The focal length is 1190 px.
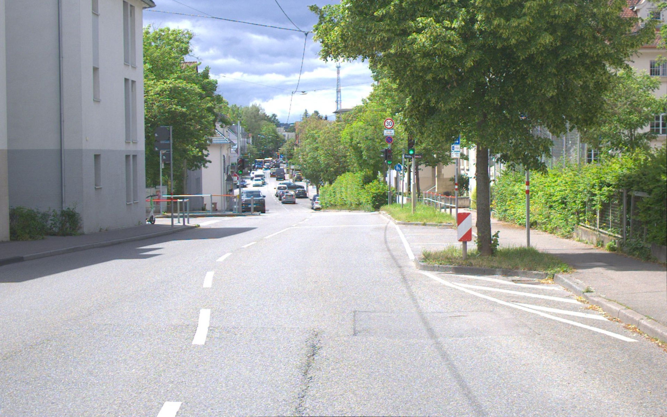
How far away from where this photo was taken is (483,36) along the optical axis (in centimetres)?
2019

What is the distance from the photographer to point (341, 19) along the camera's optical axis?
72.6 feet

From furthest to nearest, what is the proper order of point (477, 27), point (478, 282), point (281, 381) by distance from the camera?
point (477, 27)
point (478, 282)
point (281, 381)

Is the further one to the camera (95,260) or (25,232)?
(25,232)

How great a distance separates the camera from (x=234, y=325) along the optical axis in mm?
12919

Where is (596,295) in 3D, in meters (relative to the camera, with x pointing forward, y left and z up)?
(15.77, -3.51, -1.20)

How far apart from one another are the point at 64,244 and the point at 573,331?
19.4 metres

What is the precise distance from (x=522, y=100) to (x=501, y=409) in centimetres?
1378

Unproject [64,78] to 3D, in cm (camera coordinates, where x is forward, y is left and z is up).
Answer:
(3758, 844, 395)

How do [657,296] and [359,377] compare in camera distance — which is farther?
[657,296]

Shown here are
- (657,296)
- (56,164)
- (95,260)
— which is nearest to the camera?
(657,296)

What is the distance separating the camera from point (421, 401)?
862 centimetres

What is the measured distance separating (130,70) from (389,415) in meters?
36.5

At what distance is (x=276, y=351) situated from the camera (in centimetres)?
1100

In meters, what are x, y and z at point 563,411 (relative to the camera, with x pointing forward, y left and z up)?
(8.24, -1.61, -1.43)

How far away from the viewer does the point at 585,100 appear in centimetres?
2202

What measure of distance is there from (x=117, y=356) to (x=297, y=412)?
2948 millimetres

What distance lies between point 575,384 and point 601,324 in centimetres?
396

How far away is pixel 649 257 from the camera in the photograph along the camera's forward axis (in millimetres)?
21261

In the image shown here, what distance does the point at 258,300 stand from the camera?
15493mm

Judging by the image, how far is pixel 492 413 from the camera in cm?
812

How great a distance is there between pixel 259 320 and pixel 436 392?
4.64m

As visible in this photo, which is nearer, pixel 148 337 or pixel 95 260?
pixel 148 337
